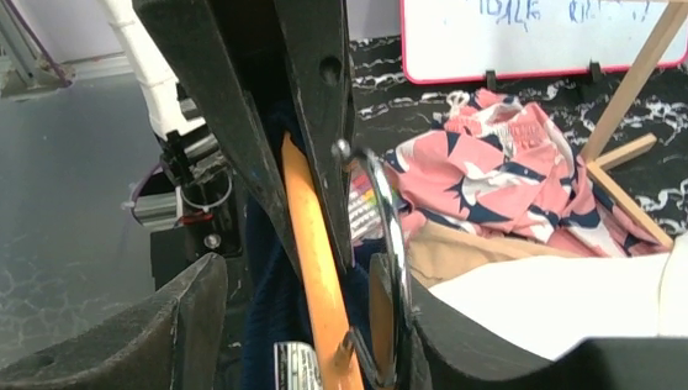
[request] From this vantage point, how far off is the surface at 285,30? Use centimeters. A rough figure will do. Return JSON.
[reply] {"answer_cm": 17}
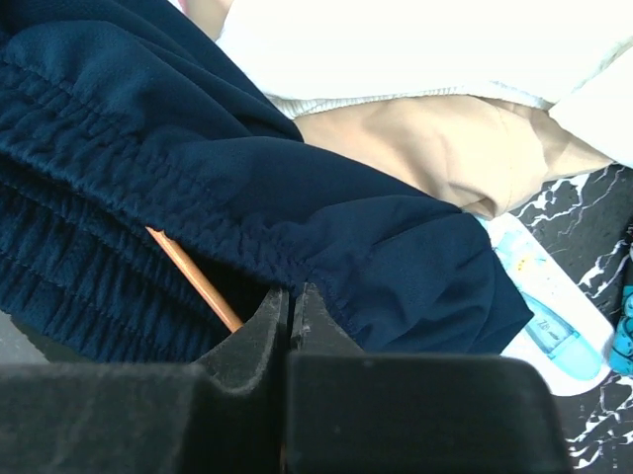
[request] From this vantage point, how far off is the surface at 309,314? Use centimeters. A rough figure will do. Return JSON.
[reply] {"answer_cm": 10}
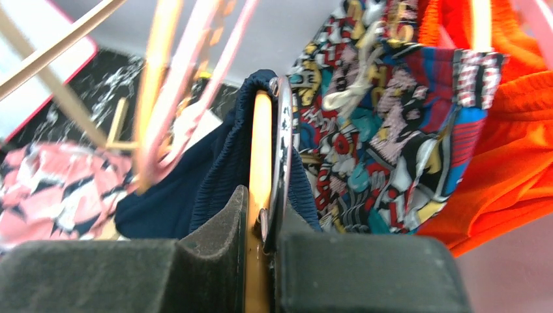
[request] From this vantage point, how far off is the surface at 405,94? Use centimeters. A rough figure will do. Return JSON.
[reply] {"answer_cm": 30}
